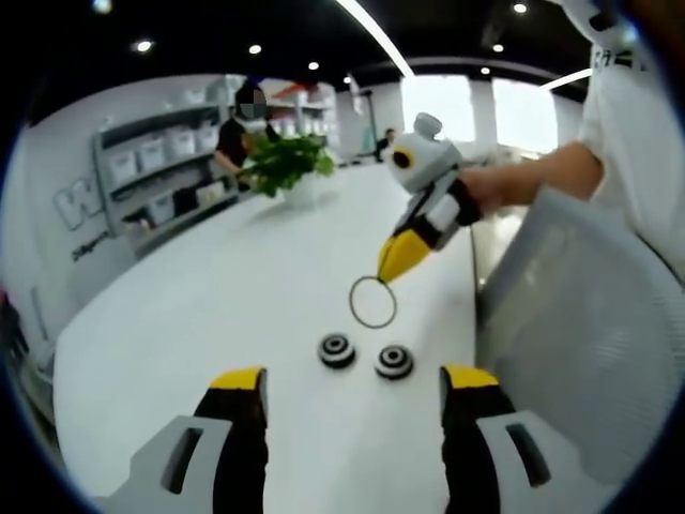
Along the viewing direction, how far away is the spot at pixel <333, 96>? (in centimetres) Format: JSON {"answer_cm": 384.0}
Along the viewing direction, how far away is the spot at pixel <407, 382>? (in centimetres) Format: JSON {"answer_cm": 21.1}
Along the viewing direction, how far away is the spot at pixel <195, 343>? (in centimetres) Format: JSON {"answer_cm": 29.0}
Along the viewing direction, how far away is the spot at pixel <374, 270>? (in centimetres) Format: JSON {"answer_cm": 40.3}
